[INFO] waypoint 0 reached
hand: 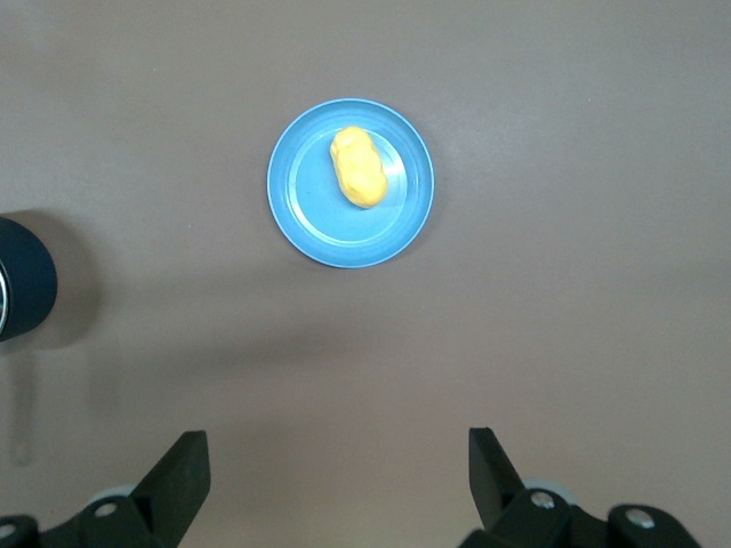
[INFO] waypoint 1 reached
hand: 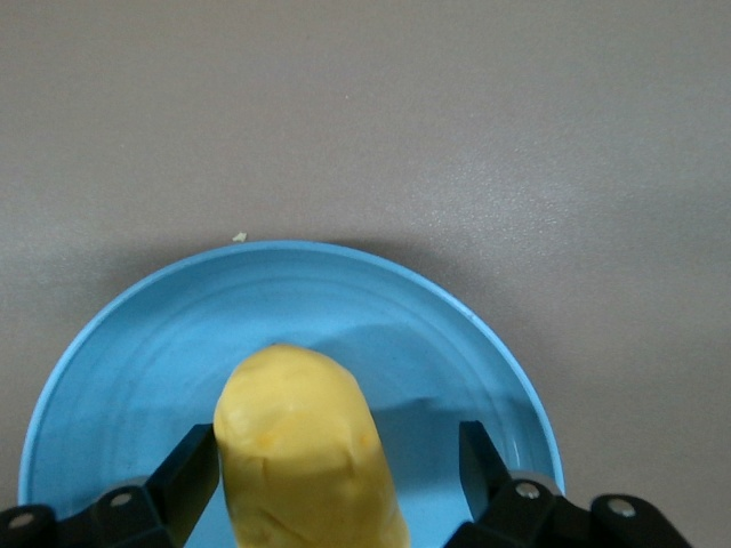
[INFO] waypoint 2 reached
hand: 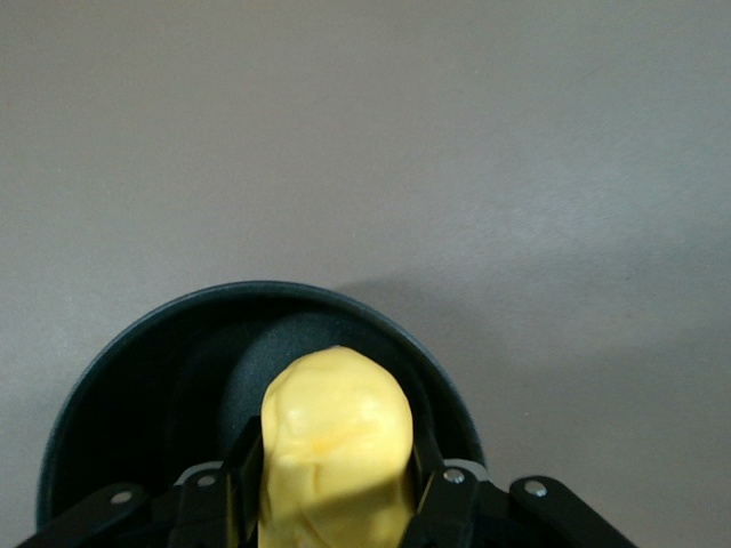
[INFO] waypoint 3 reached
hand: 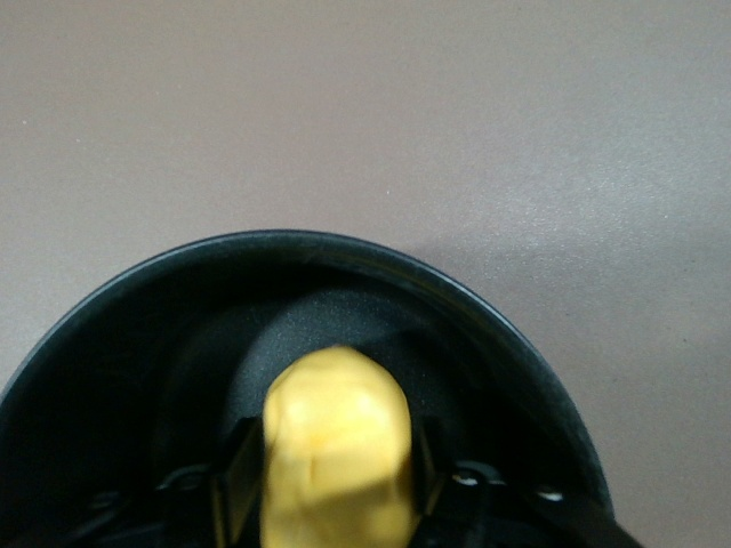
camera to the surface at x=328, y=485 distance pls 13.5 cm
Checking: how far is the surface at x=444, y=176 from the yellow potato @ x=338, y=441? 12.2 cm
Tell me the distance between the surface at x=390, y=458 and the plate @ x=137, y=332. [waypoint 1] 11.0 cm
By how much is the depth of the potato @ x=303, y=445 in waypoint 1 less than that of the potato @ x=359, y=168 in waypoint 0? 36.1 cm
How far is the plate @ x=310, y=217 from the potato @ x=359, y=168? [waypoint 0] 9.2 cm
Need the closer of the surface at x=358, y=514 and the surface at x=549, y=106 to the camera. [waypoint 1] the surface at x=358, y=514
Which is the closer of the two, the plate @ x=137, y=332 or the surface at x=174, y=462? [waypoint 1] the surface at x=174, y=462
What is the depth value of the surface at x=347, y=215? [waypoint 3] 19.9 cm
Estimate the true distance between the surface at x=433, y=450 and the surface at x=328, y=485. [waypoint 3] 3.4 cm
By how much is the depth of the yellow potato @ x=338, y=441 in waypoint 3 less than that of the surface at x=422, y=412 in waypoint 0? 45.0 cm
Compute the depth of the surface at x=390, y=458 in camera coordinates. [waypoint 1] 17.7 cm
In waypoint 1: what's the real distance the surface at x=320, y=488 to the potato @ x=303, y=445 1.3 cm
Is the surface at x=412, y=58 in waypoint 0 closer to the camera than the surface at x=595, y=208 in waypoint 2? no
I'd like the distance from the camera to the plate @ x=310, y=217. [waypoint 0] 54.4 cm
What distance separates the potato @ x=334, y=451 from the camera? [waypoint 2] 12.5 cm
